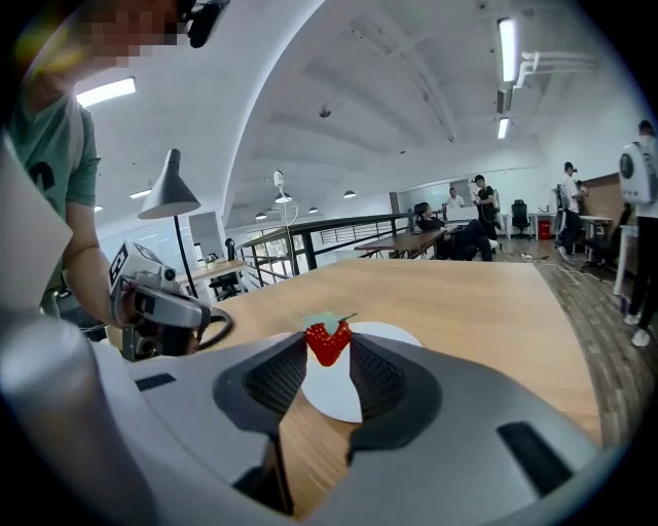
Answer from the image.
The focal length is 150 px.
- How far is pixel column 373, row 263 located from pixel column 333, row 124, in meters?
= 4.27
- How much distance separates the camera from pixel column 371, row 210, in meters?
= 6.30
- ok so pixel column 333, row 124 and pixel column 373, row 263, which one is further away from the camera in this shot
= pixel column 333, row 124
- the depth at pixel column 406, row 136, in meters?
= 3.79
- Give me the depth of pixel column 468, row 267. Use meters.
= 0.36
- Pixel column 427, row 132 is how far from the camera, in meters?
= 3.42
- distance from pixel column 314, row 158 to pixel column 468, row 267, in meters?
= 5.72
